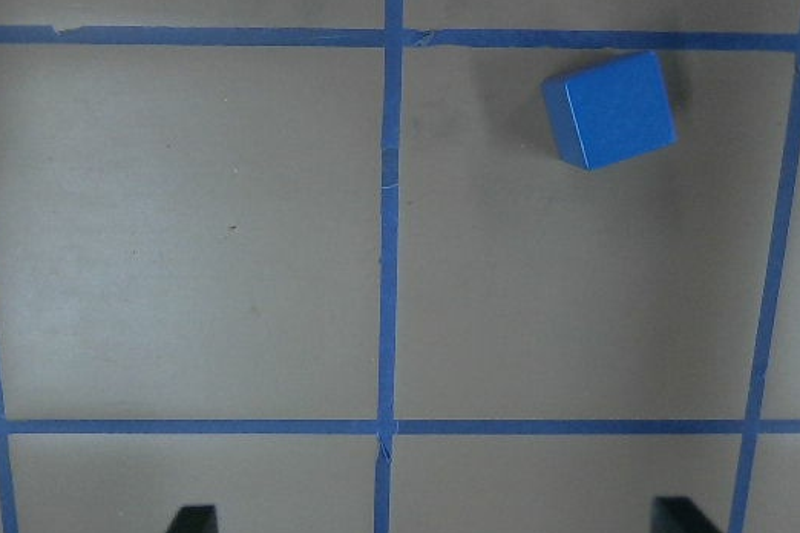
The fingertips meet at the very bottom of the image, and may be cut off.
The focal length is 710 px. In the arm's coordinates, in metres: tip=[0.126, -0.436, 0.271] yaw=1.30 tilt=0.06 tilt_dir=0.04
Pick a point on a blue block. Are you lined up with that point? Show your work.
Blue block: pixel (610, 115)
Going straight down, the gripper lands at: (389, 279)
Error right in the picture: about 0.113 m
Error up in the picture: about 0.094 m
Picture right, in the arm's axes = (cos(yaw), sin(yaw)) = (cos(1.30), sin(1.30)) = (0.267, 0.964)
Picture up, in the arm's axes = (-sin(yaw), cos(yaw)) = (-0.964, 0.267)
Move = error right * picture right + error up * picture up = 0.113 * (0.267, 0.964) + 0.094 * (-0.964, 0.267) = (-0.060, 0.134) m
New position = tip + move = (0.126, -0.436) + (-0.060, 0.134) = (0.066, -0.302) m
Length of the move = sqrt((-0.060)^2 + 0.134^2) = 0.147 m
Lined up (within 0.02 m)? 0.147 >= 0.02, so no
